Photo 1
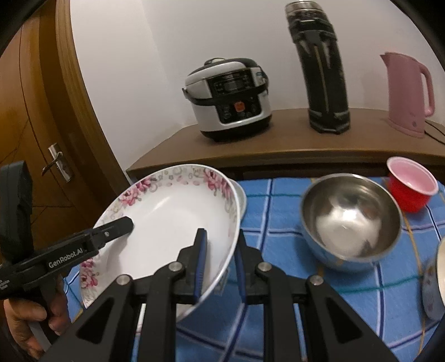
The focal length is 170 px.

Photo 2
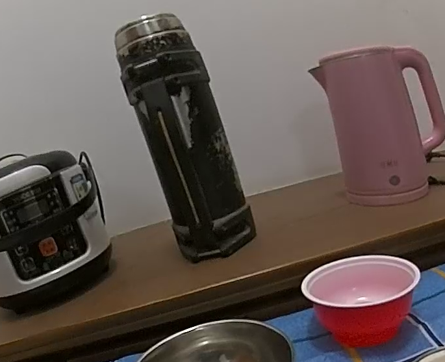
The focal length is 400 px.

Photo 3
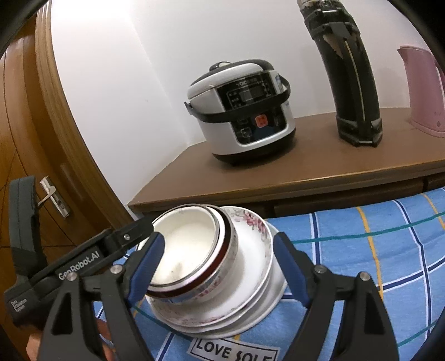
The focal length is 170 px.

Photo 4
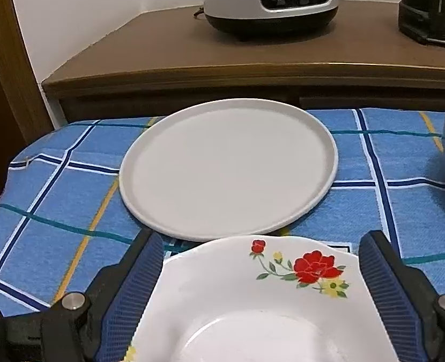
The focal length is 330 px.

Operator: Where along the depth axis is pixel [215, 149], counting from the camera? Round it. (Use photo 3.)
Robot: 35 centimetres
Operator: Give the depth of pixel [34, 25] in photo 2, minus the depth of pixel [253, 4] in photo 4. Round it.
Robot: 36 centimetres
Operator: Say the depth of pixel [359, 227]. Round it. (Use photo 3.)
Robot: 17 centimetres
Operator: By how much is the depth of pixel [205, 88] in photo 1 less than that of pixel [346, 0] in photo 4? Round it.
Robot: 27 centimetres
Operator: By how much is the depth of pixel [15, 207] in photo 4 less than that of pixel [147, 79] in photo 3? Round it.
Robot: 23 centimetres
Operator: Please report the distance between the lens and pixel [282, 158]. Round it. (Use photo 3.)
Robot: 31 centimetres
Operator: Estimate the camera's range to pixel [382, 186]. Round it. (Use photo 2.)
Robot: 56 centimetres
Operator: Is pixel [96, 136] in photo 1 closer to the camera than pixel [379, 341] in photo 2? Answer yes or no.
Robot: No
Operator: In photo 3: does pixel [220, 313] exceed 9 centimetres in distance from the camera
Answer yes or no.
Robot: Yes
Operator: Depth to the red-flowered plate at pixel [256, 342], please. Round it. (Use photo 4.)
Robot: 18 centimetres
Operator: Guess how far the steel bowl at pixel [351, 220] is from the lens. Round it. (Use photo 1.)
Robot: 16 centimetres
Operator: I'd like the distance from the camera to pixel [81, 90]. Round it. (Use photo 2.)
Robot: 77 centimetres
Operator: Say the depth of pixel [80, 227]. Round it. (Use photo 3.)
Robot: 44 centimetres
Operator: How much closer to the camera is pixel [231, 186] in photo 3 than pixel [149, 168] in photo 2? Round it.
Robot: 50 centimetres
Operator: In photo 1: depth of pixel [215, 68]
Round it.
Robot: 32 centimetres
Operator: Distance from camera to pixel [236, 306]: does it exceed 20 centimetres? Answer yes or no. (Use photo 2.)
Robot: Yes
